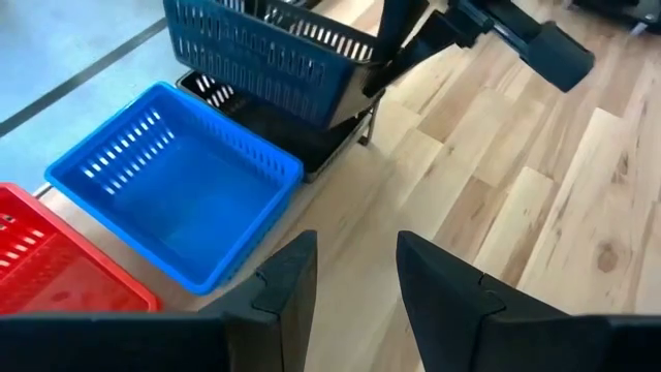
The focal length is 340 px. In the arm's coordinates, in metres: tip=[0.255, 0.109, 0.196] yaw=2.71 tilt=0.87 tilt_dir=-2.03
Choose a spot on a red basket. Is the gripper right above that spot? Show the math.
Red basket: pixel (60, 277)
Where the gripper would land: (338, 332)
Error right in the picture ≈ -0.235 m
Error up in the picture ≈ 0.038 m
Picture right, in the arm's axes = (cos(yaw), sin(yaw)) = (cos(2.71), sin(2.71)) = (-0.908, 0.418)
Picture up, in the arm's axes = (-sin(yaw), cos(yaw)) = (-0.418, -0.908)
Move = error right · picture right + error up · picture up = -0.235 · (-0.908, 0.418) + 0.038 · (-0.418, -0.908) = (0.197, -0.133) m
Goal = tip + move = (0.255, 0.109) + (0.197, -0.133) = (0.452, -0.024) m
Length of the move = √(0.197² + (-0.133)²) = 0.238 m
Lined up (within 0.02 m)? 0.238 ≥ 0.02, so no
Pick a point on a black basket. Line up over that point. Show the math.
Black basket: pixel (292, 57)
Where the gripper would land: (338, 332)
Error right in the picture ≈ -0.037 m
Error up in the picture ≈ 0.161 m
Picture right, in the arm's axes = (cos(yaw), sin(yaw)) = (cos(2.71), sin(2.71)) = (-0.908, 0.418)
Picture up, in the arm's axes = (-sin(yaw), cos(yaw)) = (-0.418, -0.908)
Move = error right · picture right + error up · picture up = -0.037 · (-0.908, 0.418) + 0.161 · (-0.418, -0.908) = (-0.034, -0.162) m
Goal = tip + move = (0.255, 0.109) + (-0.034, -0.162) = (0.221, -0.053) m
Length of the move = √((-0.034)² + (-0.162)²) = 0.166 m
Lined up to begin with (within 0.02 m)? 0.166 ≥ 0.02, so no
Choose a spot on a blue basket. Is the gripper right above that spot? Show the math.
Blue basket: pixel (180, 180)
Where the gripper would land: (338, 332)
Error right in the picture ≈ -0.148 m
Error up in the picture ≈ 0.125 m
Picture right, in the arm's axes = (cos(yaw), sin(yaw)) = (cos(2.71), sin(2.71)) = (-0.908, 0.418)
Picture up, in the arm's axes = (-sin(yaw), cos(yaw)) = (-0.418, -0.908)
Move = error right · picture right + error up · picture up = -0.148 · (-0.908, 0.418) + 0.125 · (-0.418, -0.908) = (0.082, -0.175) m
Goal = tip + move = (0.255, 0.109) + (0.082, -0.175) = (0.337, -0.066) m
Length of the move = √(0.082² + (-0.175)²) = 0.193 m
Lined up (within 0.02 m)? 0.193 ≥ 0.02, so no
